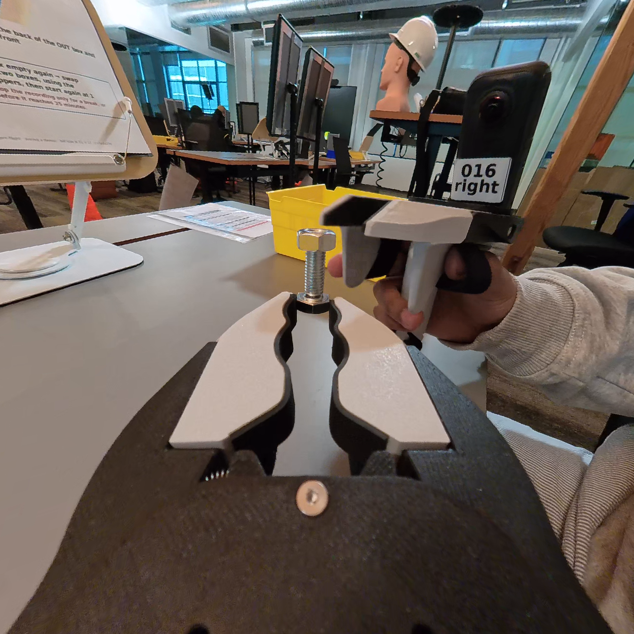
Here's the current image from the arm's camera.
<question>Tell me whether the spot at pixel (168,364) is closer to the camera than the spot at pixel (199,193). True or false?</question>
<answer>True</answer>
<question>The spot at pixel (464,27) vs the spot at pixel (131,440), which is nearer the lens?</question>
<answer>spot at pixel (131,440)</answer>
<question>I want to know how far the spot at pixel (145,619) is from the camera. I need it in cm. Number only.</question>
<answer>3.7</answer>
